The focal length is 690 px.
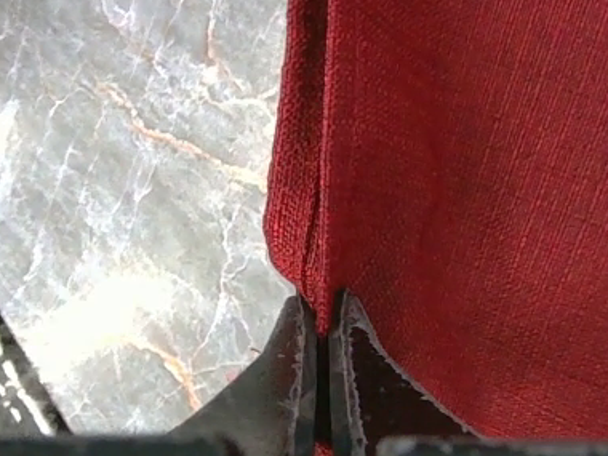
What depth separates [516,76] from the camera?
5.58 inches

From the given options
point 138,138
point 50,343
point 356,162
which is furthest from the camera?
point 50,343

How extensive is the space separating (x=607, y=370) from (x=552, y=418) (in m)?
0.02

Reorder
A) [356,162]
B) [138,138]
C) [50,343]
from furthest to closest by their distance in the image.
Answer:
[50,343]
[138,138]
[356,162]

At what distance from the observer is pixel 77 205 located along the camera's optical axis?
20.7 cm

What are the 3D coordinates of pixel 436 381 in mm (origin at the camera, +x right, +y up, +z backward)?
(29, -34, -151)

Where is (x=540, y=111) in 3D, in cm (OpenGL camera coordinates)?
(4.9, 2.4, -14.1)

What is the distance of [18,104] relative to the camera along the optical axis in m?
0.21

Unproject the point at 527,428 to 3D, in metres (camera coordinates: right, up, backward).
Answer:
(0.050, -0.045, -0.152)

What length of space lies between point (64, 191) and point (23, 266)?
0.03 meters

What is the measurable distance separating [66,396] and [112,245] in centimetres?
5.4

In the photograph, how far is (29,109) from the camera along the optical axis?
0.21m

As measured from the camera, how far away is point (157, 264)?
7.81 inches

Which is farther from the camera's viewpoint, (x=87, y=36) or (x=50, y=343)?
(x=50, y=343)

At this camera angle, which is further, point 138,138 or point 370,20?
point 138,138

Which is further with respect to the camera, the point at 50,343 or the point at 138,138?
the point at 50,343

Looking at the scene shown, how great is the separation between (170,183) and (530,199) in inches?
3.85

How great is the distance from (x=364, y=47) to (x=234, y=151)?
5.8 centimetres

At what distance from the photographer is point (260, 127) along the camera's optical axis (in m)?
0.18

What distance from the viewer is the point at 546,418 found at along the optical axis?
0.492 ft

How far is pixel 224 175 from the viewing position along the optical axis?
0.608 feet

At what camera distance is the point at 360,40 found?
0.14 m

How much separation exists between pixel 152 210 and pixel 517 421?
111 mm
